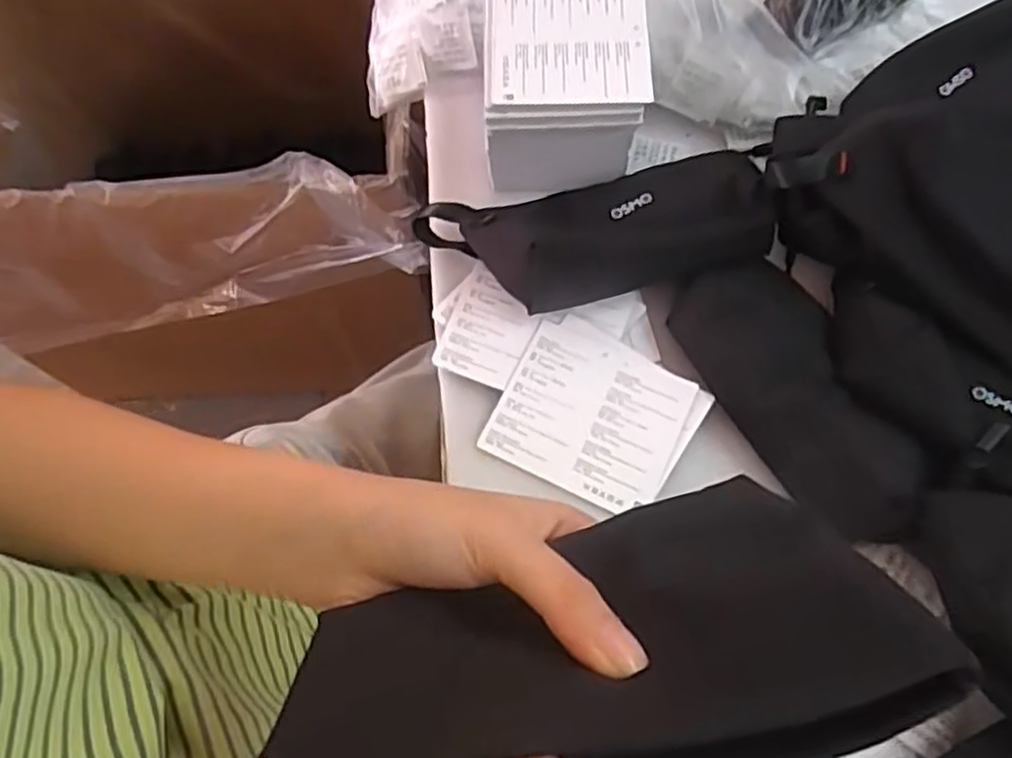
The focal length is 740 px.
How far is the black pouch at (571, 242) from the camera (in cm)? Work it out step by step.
Edge pixels: (422, 242), (766, 180)
Actual size ≈ 21.1 cm
Size in the image = √((766 − 422)² + (242 − 180)²) = 350 px
Distance from the camera = focal length × actual size / size in the image = 740 × 21.1 / 350 = 44.6 cm
